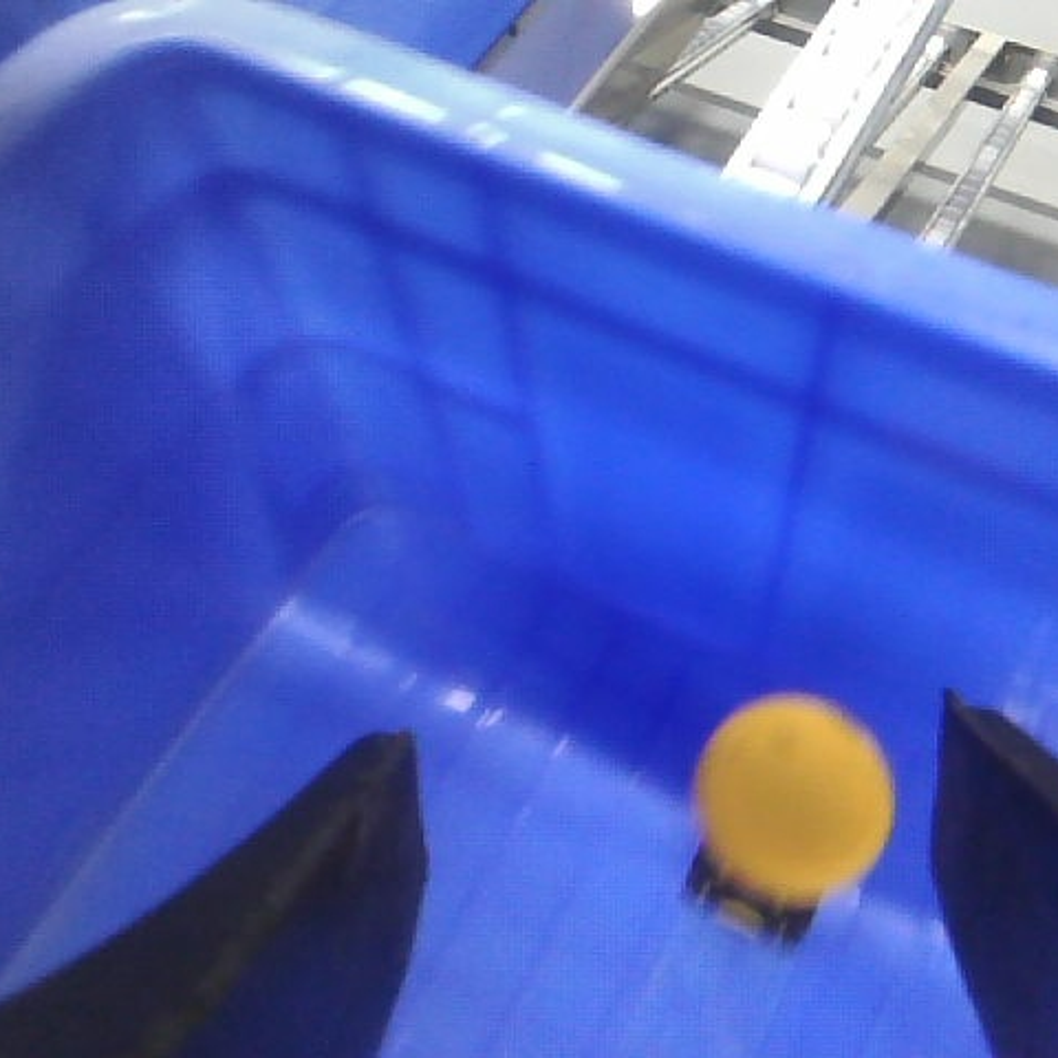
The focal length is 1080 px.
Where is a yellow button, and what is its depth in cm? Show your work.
Position in the image: (792, 783)
Endpoints: (743, 709), (841, 884)
Size in the image = √((841 - 743)² + (884 - 709)²) = 201 px
Actual size ≈ 3.7 cm
Distance = focal length · actual size / size in the image = 1080 · 3.7 / 201 = 19.9 cm
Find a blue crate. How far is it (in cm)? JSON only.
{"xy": [395, 397], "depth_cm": 26.6}
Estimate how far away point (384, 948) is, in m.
0.101
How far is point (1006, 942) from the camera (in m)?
0.097
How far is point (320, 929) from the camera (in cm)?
8.7
